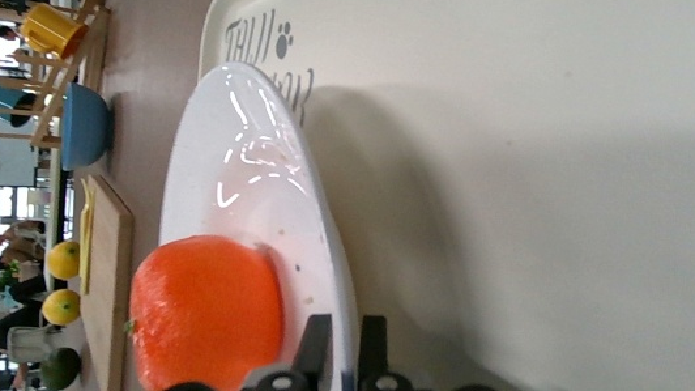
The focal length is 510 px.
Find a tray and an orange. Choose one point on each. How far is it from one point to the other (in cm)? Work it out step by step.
Tray: at (587, 109), depth ≈ 11.9 cm
Orange: at (207, 310), depth ≈ 20.4 cm
Offset across the image ≈ 14.0 cm
Depth offset = 20.4 - 11.9 = 8.5 cm
Distance = √(offset across the image² + depth offset²) = √(14.0² + 8.5²) = 16.4 cm
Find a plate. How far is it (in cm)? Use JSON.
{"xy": [254, 202], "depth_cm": 25.3}
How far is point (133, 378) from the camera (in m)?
0.544
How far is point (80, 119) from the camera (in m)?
0.723
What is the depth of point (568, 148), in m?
0.123
